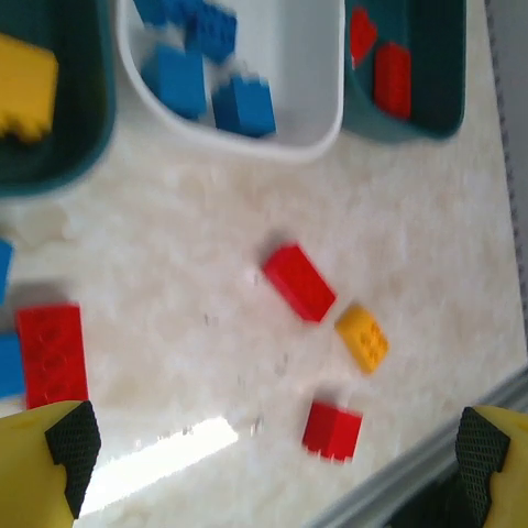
Q: how far ahead along the gripper direction is the red lego at pixel 289,270
Answer in cm.
A: 23.5cm
Q: Would a move to the left bring the gripper in line with the yellow lego at pixel 19,70?
A: yes
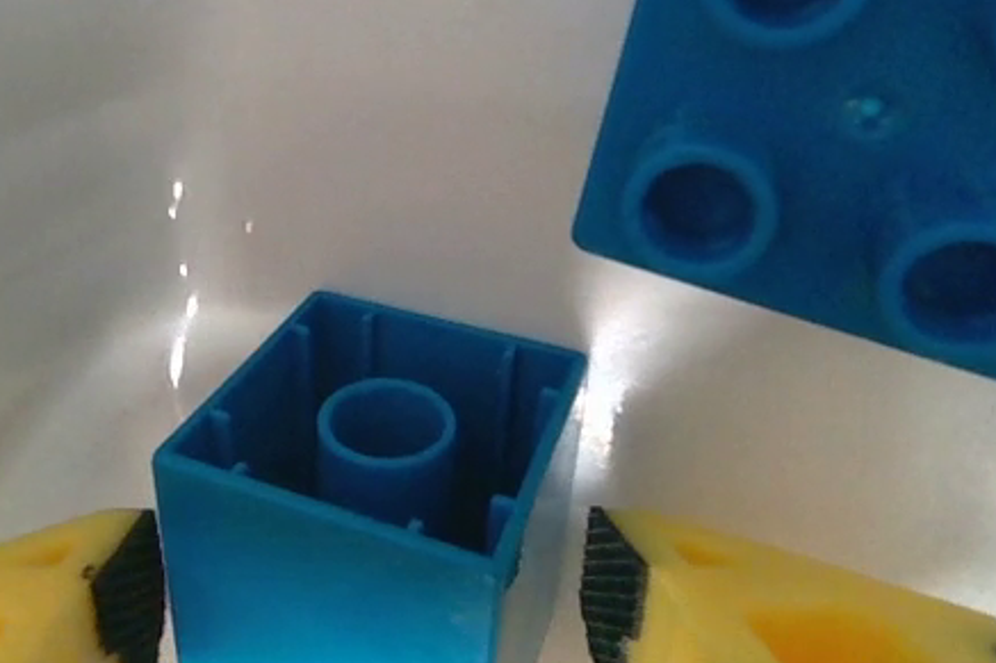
Q: Would a move to the left bring the gripper in line with the small blue plastic brick at pixel 940,206?
A: no
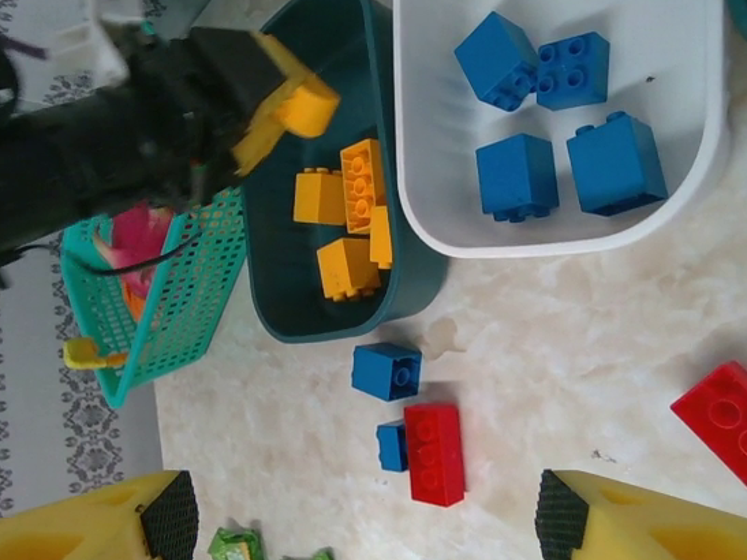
Q: Would a move to the left bring the gripper in line with the large blue lego at pixel 496,56?
A: no
